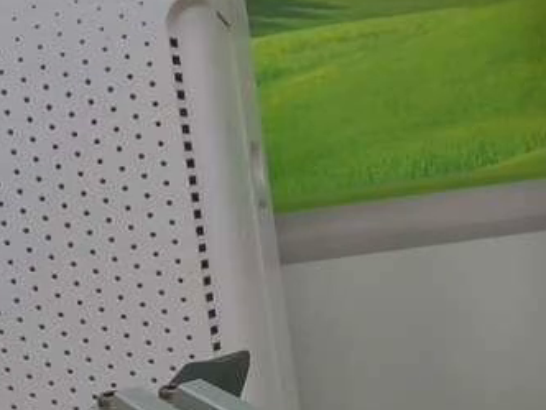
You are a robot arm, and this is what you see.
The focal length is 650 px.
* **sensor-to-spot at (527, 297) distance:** 39.7 in
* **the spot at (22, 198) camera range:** 21.8 in
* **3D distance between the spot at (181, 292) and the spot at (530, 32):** 28.9 in
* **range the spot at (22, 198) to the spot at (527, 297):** 30.7 in
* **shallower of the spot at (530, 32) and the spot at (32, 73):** The spot at (32, 73)
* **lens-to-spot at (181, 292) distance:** 21.4 in
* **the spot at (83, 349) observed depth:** 21.9 in
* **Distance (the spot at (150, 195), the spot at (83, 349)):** 5.5 in
